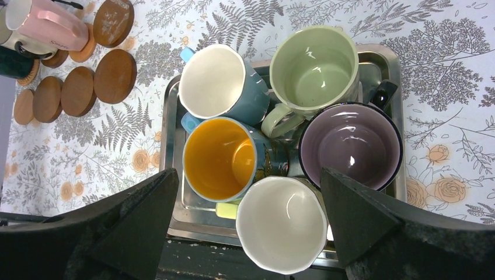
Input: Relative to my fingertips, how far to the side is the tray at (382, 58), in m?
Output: 0.158 m right.
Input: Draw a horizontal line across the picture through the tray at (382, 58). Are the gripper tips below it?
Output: Yes.
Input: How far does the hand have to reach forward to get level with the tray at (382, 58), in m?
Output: 0.186 m.
